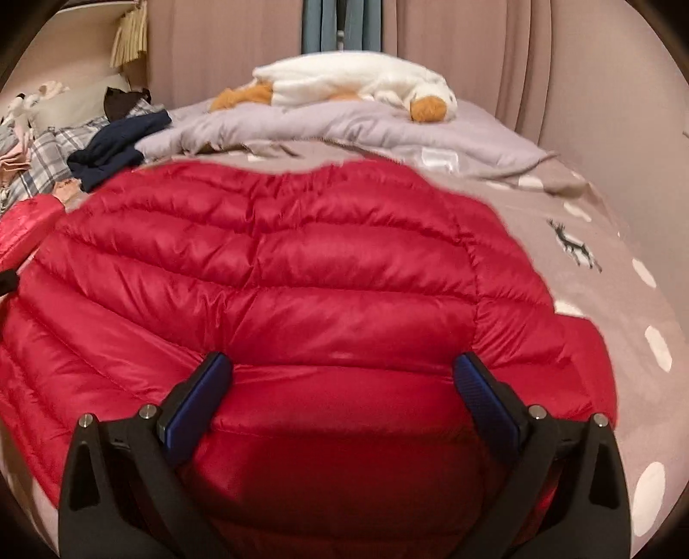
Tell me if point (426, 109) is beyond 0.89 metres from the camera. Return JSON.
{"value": false}
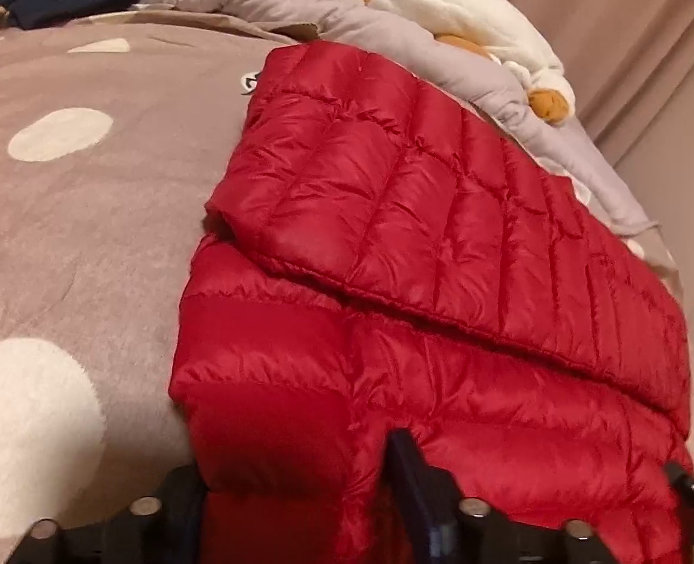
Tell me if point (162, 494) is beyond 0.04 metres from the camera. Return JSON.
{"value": true}
